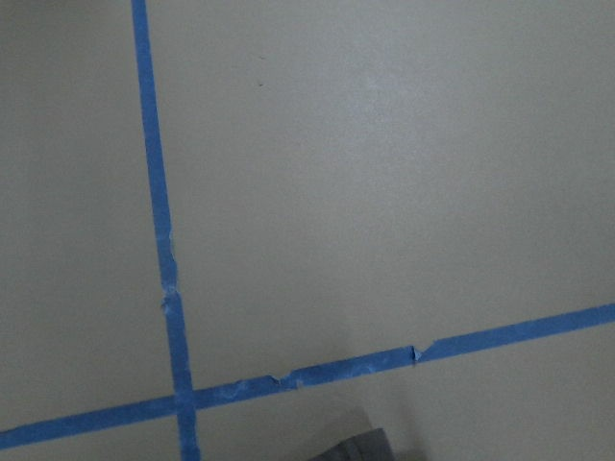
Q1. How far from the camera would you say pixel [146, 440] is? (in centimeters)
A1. About 23.2 cm

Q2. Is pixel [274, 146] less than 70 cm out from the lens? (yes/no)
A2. Yes

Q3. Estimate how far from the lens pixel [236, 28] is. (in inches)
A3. About 12.2 in

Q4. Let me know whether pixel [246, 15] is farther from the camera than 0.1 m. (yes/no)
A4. Yes

